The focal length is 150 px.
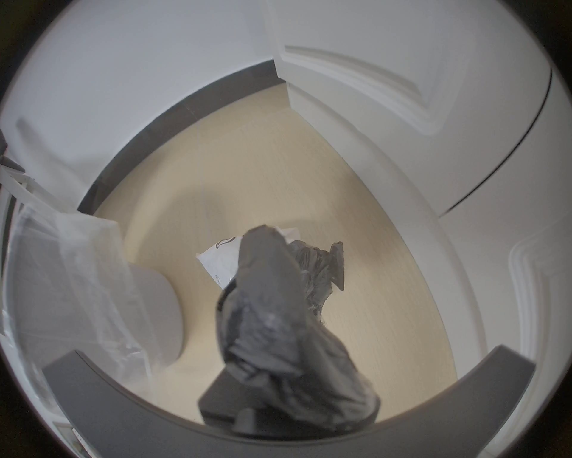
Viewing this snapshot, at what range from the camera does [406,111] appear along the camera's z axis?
93 mm

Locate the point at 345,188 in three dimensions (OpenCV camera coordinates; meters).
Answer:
(0.096, -0.066, 0.233)

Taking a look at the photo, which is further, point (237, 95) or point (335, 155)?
point (237, 95)

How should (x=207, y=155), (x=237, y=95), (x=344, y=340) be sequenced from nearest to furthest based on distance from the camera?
(x=344, y=340) → (x=207, y=155) → (x=237, y=95)

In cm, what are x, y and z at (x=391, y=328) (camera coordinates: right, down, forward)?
(13.4, 12.5, 15.0)

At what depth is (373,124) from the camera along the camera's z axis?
0.14 metres

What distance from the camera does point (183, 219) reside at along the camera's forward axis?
0.27 m

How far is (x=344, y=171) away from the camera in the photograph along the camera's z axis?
0.24 m

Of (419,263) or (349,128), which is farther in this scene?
(349,128)

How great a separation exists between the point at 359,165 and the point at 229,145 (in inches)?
11.13

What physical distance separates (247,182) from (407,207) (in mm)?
254

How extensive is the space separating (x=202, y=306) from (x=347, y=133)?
0.35 meters

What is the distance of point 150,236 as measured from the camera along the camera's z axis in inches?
10.66

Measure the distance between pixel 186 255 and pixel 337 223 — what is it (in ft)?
0.84

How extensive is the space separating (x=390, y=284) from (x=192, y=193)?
38.1 cm

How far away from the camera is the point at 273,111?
1.131 ft

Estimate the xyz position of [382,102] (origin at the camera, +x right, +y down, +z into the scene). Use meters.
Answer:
(0.095, -0.125, 0.109)

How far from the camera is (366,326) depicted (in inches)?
6.20

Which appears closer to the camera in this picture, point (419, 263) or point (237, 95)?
point (419, 263)

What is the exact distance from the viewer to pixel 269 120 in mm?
330

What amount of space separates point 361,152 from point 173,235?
1.176 feet

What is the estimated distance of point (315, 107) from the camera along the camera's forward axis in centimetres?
24.0

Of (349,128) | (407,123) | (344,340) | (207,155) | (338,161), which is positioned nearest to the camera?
(407,123)
